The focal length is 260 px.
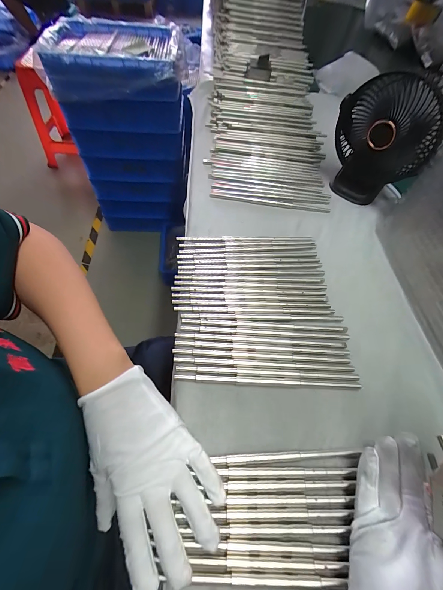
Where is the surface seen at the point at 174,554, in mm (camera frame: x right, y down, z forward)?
(-37, 204, 208)

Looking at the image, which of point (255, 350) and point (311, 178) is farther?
point (311, 178)

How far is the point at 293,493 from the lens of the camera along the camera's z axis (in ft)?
0.809

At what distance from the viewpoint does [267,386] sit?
11.79 inches

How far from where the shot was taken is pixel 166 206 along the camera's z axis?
4.090ft

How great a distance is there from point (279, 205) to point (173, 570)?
477 mm

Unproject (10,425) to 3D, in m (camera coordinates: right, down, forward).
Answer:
(-0.144, 0.089, 0.180)

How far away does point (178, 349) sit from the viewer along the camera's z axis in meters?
0.310

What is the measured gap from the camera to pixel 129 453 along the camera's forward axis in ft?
0.741

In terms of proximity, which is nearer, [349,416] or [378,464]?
[378,464]

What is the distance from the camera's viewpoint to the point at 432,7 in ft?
2.785

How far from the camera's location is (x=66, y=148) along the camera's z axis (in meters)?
1.531

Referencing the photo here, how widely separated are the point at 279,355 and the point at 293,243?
0.606 ft

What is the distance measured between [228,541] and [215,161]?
21.87 inches

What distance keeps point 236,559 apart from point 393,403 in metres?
0.222

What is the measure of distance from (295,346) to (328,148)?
0.457 metres

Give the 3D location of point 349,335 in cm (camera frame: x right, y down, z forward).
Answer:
(16.5, 5.2, 34.1)

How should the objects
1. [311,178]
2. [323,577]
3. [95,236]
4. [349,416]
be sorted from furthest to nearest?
1. [95,236]
2. [311,178]
3. [349,416]
4. [323,577]

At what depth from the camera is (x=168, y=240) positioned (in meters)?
1.304

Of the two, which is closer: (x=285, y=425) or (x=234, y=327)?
(x=285, y=425)

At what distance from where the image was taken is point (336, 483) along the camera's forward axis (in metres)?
0.254

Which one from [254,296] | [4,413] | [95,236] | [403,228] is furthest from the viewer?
[95,236]

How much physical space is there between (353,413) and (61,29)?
1.427 m
